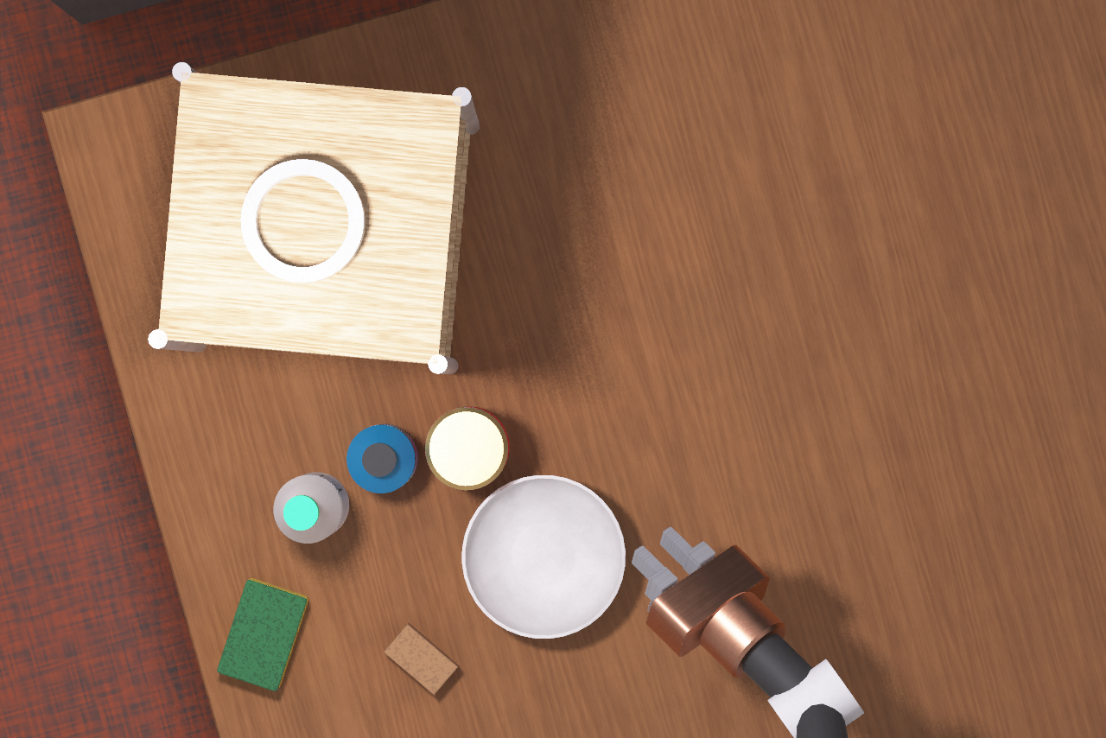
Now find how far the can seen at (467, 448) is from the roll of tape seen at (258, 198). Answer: 0.40 meters
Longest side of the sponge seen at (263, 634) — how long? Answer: 0.09 meters
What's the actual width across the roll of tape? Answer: 0.10 meters
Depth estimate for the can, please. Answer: 3.56 meters
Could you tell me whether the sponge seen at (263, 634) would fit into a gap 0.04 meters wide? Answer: no
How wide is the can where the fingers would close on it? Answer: 0.07 meters
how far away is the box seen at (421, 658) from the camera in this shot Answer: 3.65 meters
